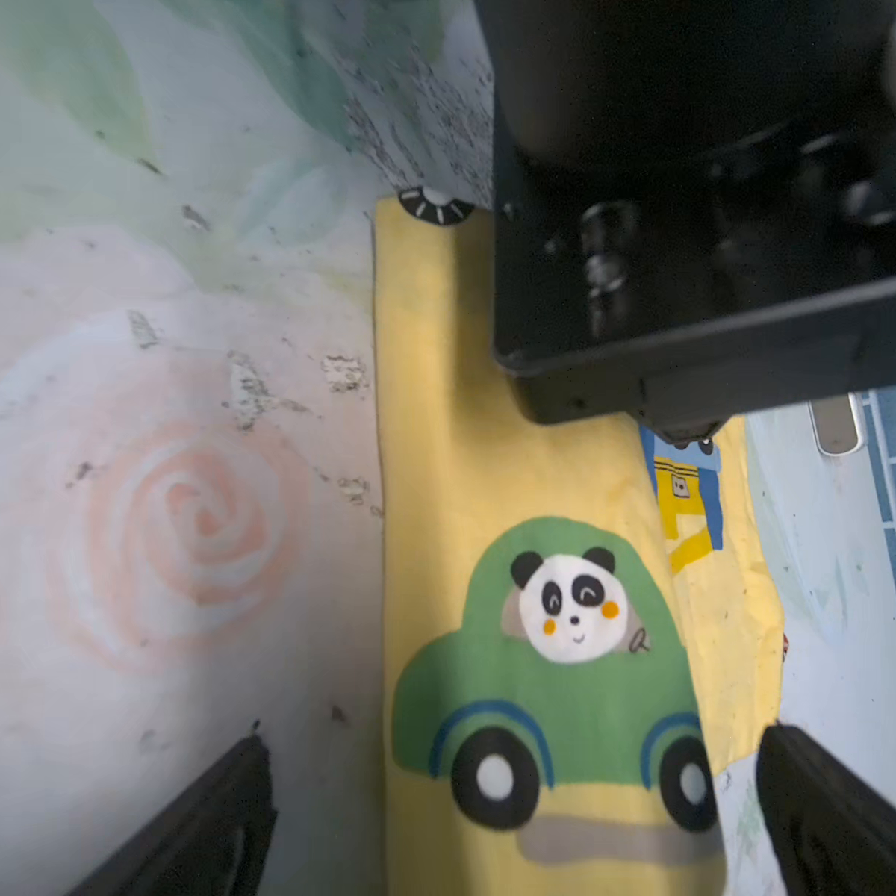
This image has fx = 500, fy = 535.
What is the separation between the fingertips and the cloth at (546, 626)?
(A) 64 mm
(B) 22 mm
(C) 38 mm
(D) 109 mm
(B) 22 mm
